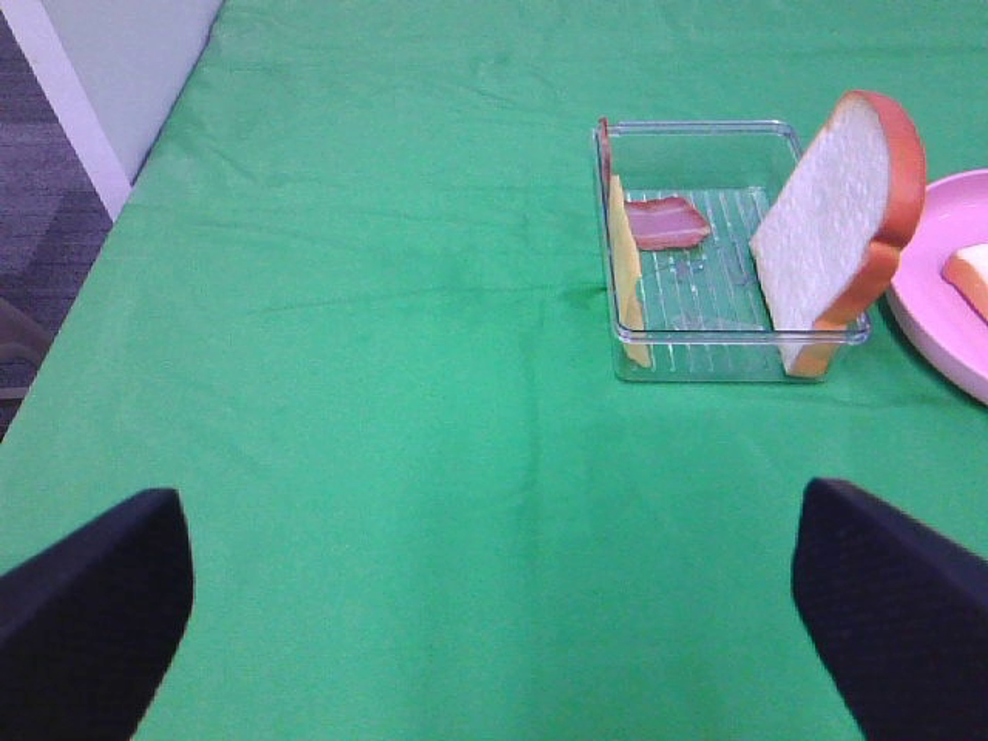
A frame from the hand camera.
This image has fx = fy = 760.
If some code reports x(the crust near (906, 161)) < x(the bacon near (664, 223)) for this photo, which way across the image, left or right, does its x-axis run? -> left
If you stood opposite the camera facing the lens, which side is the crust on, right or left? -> left
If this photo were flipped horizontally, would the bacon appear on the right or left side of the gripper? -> left
